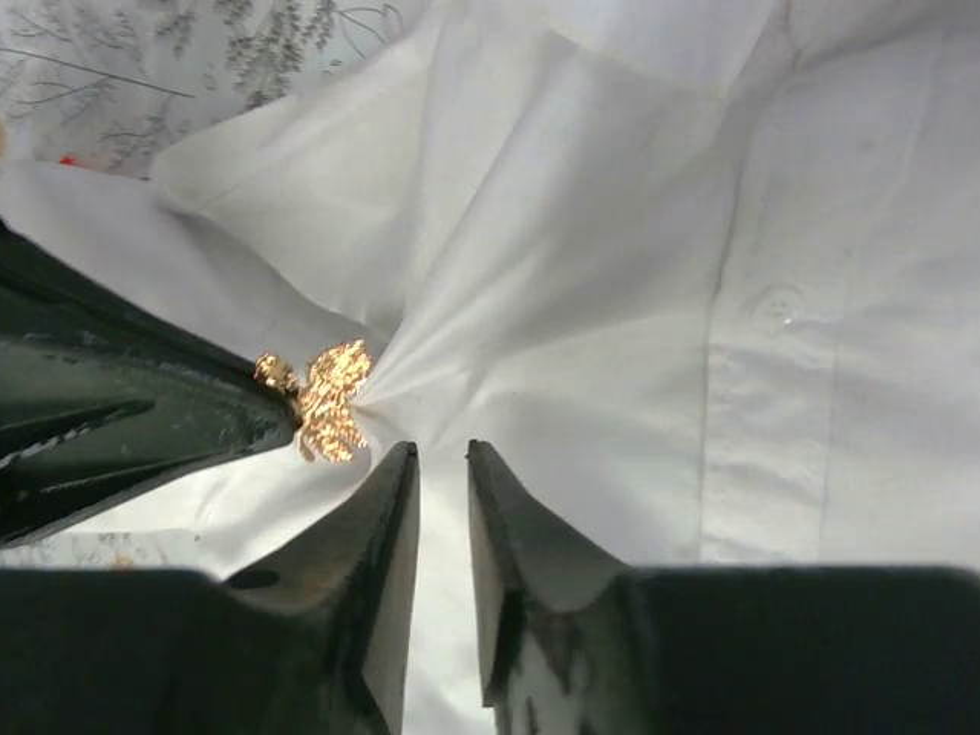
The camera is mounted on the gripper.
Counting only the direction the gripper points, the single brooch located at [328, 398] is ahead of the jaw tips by 2.5 centimeters.
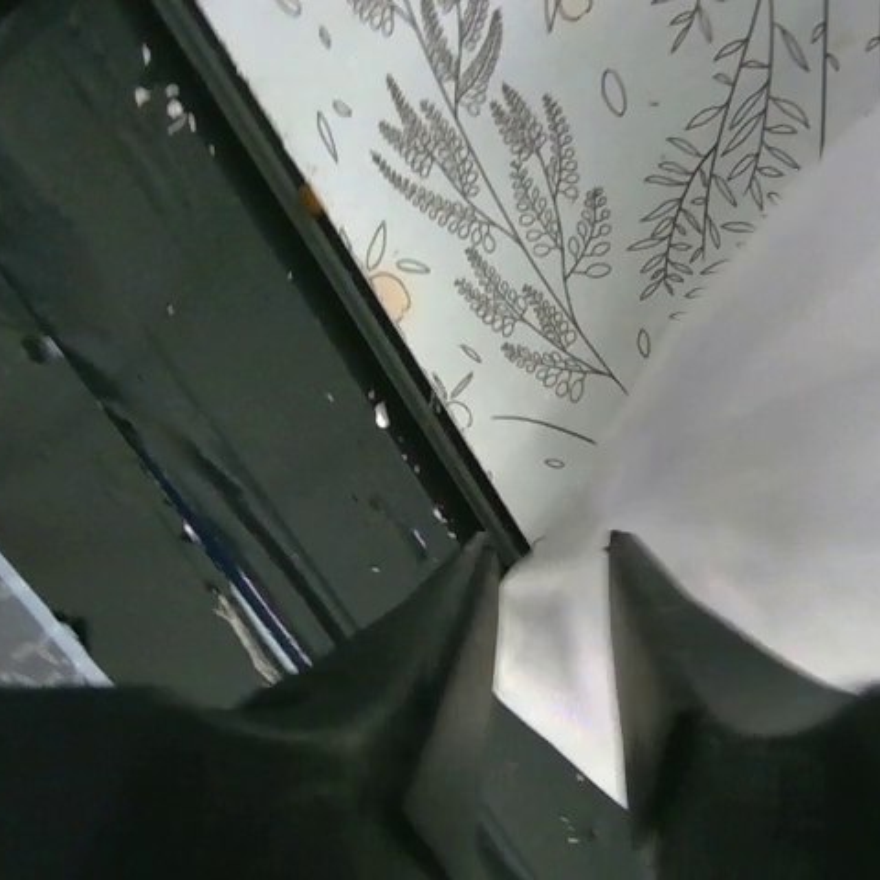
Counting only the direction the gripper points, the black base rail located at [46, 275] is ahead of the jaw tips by 6.0 centimeters.
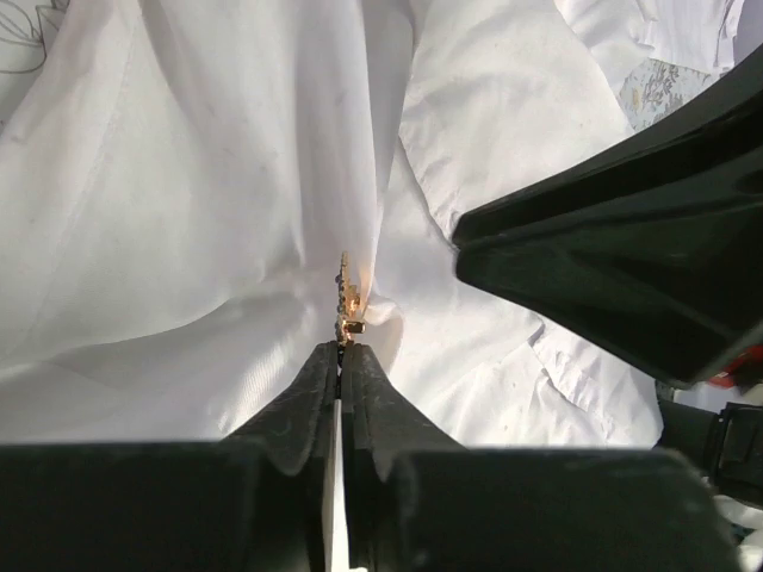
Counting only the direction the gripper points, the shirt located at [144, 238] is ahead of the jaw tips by 2.5 centimeters.
